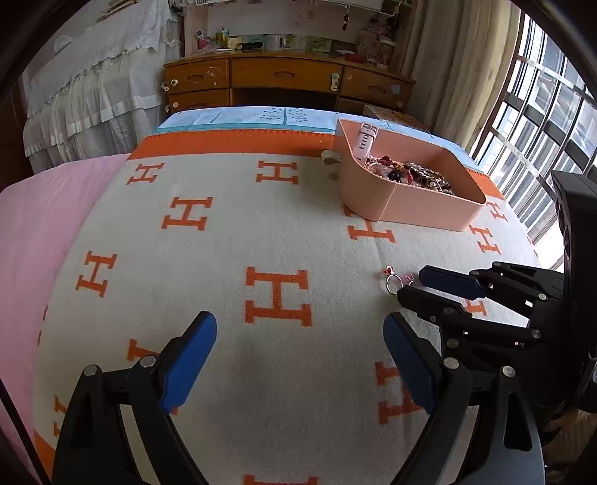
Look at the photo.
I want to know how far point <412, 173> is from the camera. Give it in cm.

24.1 centimetres

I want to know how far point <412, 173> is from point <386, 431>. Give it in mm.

263 millimetres

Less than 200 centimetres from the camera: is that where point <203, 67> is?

yes

